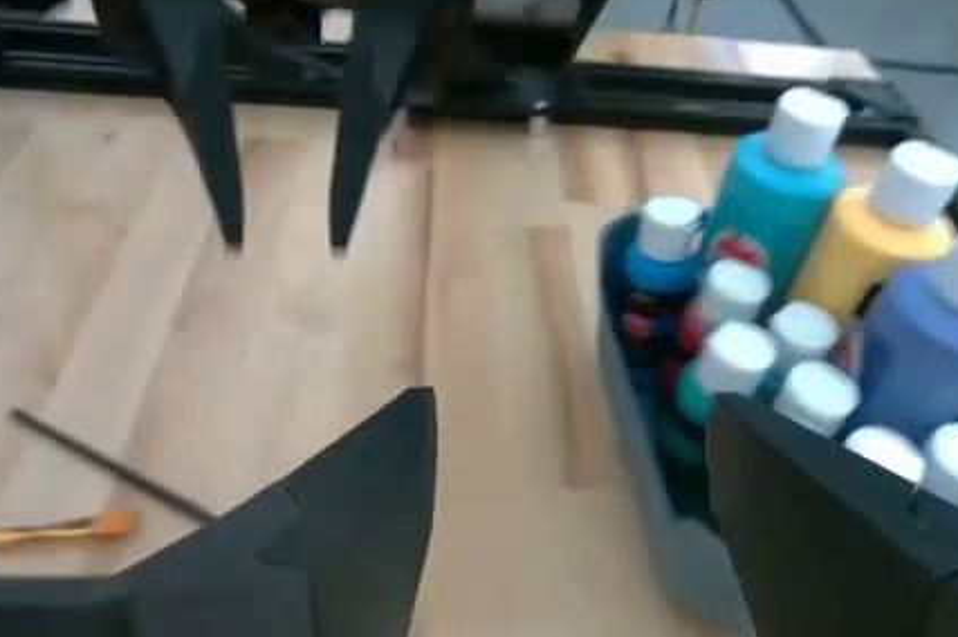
Of the paintbrush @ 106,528 or the tall blue bottle @ 943,326, which would a left-moving sweep hit last?

The paintbrush.

If this photo were rotated a quarter turn counterclockwise, would the paintbrush end up below or above the tall blue bottle @ 943,326?

Below.

